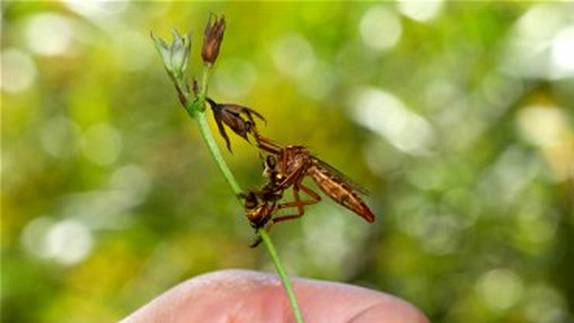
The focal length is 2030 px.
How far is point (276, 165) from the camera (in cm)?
35.6
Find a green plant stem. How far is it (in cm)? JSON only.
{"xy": [276, 266], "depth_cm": 34.6}
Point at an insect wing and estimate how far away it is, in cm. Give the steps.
Position in the image: (338, 176)
Edge pixels: (311, 157), (368, 194)
Span in pixels = sqrt((368 - 311)^2 + (194 - 157)^2) = 68 px
Actual span ≈ 1.2 cm
Depth = focal length * actual span / span in pixels = 2030 * 1.2 / 68 = 35.8 cm
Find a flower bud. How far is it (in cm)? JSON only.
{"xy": [213, 39], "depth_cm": 33.7}
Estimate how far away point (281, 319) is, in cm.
43.0
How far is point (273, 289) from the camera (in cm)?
43.3
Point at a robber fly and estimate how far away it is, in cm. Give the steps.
Position in the image: (314, 168)
Edge pixels: (256, 143), (374, 218)
Span in pixels = sqrt((374 - 256)^2 + (218 - 143)^2) = 140 px
Actual span ≈ 2.5 cm
Depth = focal length * actual span / span in pixels = 2030 * 2.5 / 140 = 36.2 cm
